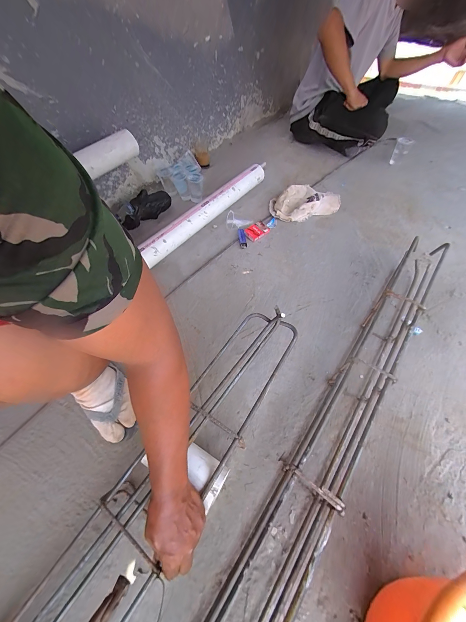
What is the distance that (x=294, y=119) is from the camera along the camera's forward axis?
4.538 feet

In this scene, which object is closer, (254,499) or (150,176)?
(254,499)

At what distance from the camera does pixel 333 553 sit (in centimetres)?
41.1

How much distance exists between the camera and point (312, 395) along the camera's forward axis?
56.2cm

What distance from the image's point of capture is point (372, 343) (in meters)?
0.62

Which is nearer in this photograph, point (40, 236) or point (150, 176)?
point (40, 236)

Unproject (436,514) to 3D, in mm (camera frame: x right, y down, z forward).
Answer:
(378, 377, 435)

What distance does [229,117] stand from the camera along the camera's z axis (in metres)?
1.41

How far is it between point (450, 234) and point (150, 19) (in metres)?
1.41

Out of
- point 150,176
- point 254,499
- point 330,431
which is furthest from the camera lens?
point 150,176

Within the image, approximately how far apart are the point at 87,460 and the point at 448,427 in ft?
2.60

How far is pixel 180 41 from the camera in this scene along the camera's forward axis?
0.99 m

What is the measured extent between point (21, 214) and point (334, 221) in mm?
1047

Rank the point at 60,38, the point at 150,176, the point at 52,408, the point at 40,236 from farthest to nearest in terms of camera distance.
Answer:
the point at 150,176
the point at 60,38
the point at 52,408
the point at 40,236

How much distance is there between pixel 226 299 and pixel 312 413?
39.8 cm

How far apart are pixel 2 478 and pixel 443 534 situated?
871 millimetres

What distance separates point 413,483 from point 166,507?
47.4 centimetres

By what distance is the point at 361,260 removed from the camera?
2.671 feet

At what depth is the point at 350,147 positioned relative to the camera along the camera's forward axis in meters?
1.22

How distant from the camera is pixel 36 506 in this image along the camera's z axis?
0.47 metres

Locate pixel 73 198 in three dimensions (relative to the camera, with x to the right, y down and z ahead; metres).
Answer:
(-0.109, -0.077, 0.160)

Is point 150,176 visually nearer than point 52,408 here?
No

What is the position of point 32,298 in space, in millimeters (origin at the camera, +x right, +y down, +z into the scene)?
(-135, -9, 157)
